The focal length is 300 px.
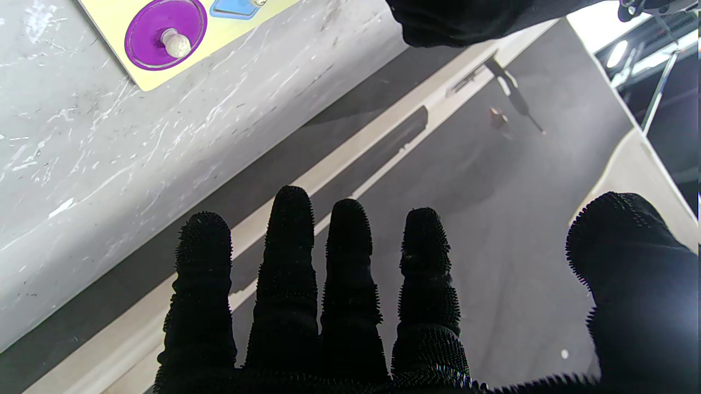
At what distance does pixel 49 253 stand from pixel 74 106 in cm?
17.9

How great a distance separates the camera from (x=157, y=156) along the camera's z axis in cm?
26.8

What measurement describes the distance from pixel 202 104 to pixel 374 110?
421 mm

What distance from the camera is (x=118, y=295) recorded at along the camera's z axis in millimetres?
398

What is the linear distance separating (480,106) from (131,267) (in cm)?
77.4

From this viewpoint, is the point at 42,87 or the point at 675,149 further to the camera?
the point at 675,149

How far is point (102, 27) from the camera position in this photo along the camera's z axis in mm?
132

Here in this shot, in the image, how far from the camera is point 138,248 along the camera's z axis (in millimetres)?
419

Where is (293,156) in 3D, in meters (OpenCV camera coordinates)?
(-0.094, -0.079, 0.541)

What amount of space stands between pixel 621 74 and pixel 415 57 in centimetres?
415.6

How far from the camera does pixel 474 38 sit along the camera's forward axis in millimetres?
173

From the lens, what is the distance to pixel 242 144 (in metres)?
0.41

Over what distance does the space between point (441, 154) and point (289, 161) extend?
1.121 ft

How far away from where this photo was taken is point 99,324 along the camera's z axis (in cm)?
38.4

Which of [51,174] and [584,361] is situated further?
[584,361]

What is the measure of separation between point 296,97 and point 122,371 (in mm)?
426

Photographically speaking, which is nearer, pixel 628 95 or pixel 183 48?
pixel 183 48

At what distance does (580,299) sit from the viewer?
2.431ft

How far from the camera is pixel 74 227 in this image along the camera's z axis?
0.26 metres

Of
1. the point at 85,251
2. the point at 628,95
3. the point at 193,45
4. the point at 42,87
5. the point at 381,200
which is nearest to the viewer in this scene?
the point at 42,87

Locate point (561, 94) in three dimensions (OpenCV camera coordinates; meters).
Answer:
(0.615, -0.303, 0.849)

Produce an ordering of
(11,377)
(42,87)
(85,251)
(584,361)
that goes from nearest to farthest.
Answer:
(42,87)
(85,251)
(11,377)
(584,361)

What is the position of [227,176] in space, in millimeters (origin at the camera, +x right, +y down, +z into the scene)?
(-184, -37, 463)
